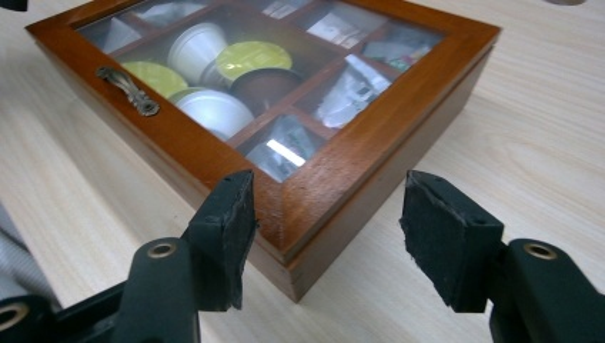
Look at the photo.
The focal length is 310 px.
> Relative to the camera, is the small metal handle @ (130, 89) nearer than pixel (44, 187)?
Yes.
